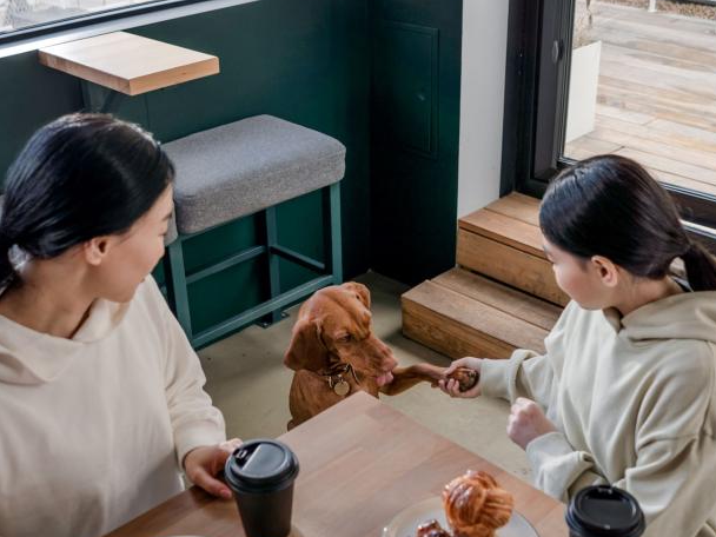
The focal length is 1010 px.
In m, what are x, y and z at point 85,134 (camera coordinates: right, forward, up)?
(-0.34, 1.24, 0.17)

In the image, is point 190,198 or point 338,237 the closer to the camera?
point 190,198

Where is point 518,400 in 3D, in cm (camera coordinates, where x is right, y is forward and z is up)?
(26, 164, -22)

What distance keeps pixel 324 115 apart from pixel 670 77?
184 centimetres

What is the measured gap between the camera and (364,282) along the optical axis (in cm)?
382

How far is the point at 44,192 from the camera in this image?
1227mm

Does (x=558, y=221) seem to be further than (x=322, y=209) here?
No

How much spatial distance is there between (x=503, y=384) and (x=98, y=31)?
1.77m

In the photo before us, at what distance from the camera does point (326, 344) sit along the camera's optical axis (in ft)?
6.83

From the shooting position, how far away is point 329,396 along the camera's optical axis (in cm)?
216

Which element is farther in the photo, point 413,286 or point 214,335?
point 413,286

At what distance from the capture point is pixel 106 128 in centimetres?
126

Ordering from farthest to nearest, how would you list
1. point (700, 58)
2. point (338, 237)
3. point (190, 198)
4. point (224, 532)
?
point (700, 58) → point (338, 237) → point (190, 198) → point (224, 532)

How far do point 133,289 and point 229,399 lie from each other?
176 cm

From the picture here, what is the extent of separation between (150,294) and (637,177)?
0.74 metres

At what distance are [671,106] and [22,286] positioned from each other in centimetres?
362

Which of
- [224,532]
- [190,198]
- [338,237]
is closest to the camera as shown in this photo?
[224,532]

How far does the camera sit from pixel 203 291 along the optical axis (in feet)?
11.1

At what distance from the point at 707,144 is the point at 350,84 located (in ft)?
5.04

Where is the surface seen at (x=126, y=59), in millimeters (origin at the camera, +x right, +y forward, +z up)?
(-610, 2645, 551)

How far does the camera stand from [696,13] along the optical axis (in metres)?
3.89

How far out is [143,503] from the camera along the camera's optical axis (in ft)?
5.00

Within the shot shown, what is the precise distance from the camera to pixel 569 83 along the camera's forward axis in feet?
11.6
